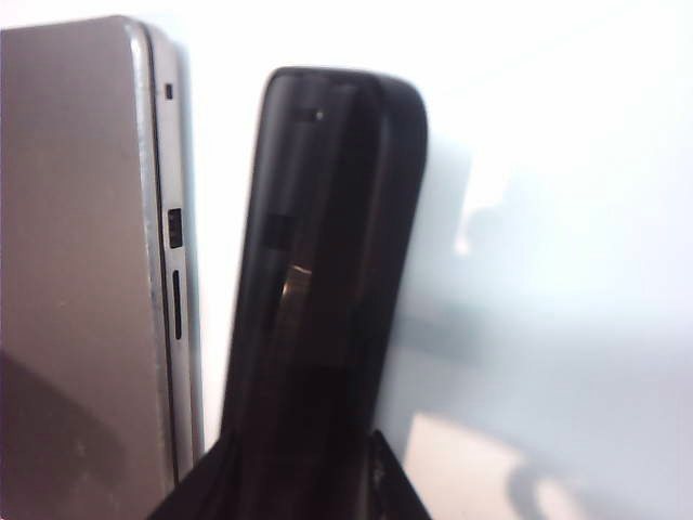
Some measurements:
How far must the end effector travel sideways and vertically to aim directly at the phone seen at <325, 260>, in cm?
Right: 0.1 centimetres; up: 1.8 centimetres
